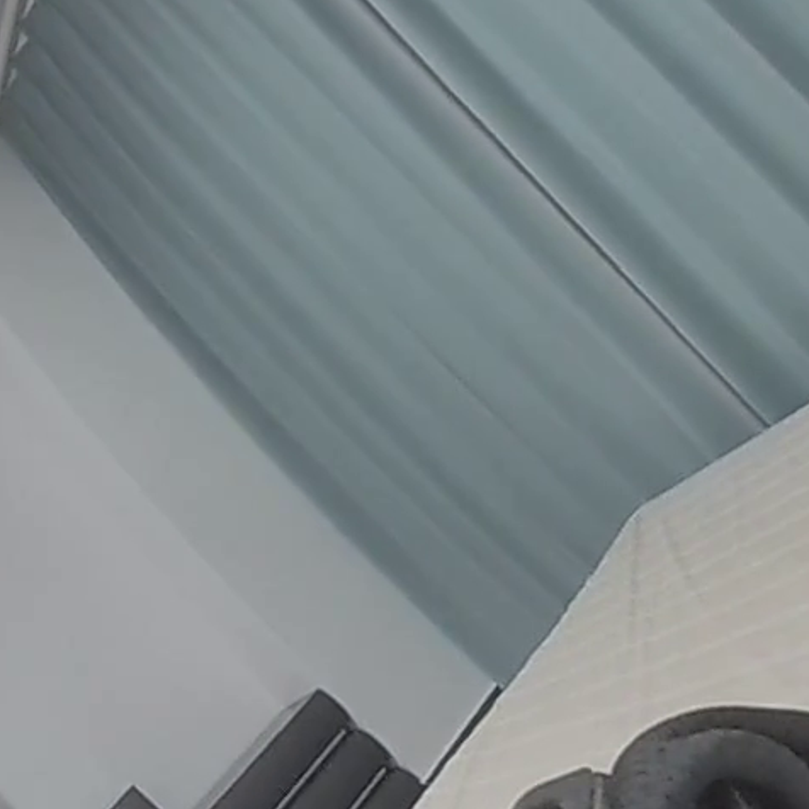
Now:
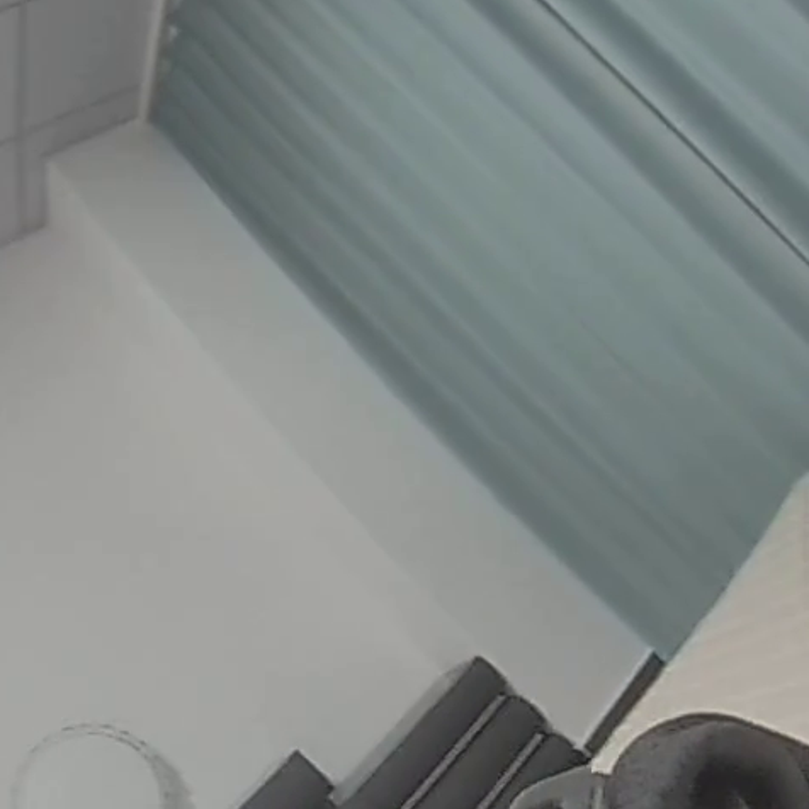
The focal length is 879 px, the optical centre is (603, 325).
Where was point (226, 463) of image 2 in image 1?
[63, 488]
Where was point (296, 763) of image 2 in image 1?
[133, 800]
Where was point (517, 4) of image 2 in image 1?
[365, 28]
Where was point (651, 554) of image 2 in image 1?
[491, 585]
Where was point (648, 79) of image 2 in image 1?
[491, 108]
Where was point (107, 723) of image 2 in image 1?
out of view
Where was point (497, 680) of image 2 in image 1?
[339, 713]
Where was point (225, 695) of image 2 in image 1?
[59, 729]
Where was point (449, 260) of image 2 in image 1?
[291, 285]
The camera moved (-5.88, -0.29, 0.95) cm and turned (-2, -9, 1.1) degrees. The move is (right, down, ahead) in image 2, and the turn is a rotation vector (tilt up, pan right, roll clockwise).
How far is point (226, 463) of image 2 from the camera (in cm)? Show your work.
Same point in image 1: (63, 488)
Lens distortion: too large to triangulate
Depth by eye: about 314.0 cm
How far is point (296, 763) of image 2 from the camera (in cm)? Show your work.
Same point in image 1: (133, 800)
Lens distortion: too large to triangulate
Depth by eye: about 238.9 cm
